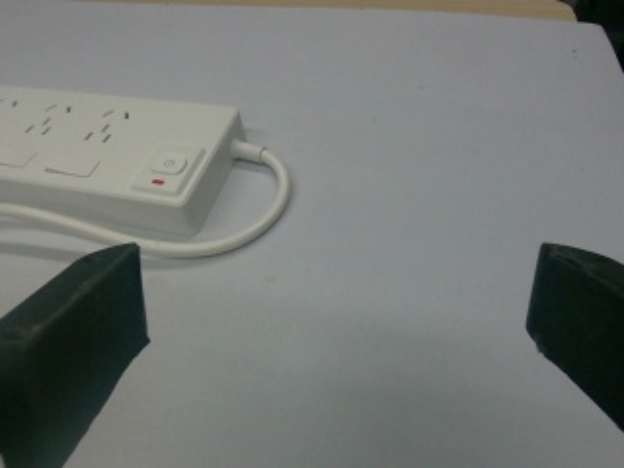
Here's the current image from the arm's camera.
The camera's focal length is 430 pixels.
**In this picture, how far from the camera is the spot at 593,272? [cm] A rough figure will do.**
8

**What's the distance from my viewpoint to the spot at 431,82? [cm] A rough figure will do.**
32

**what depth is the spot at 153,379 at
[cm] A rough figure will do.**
18

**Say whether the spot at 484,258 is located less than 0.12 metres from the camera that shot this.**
no

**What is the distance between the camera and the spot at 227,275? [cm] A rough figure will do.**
21

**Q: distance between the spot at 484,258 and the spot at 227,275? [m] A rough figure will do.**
0.13

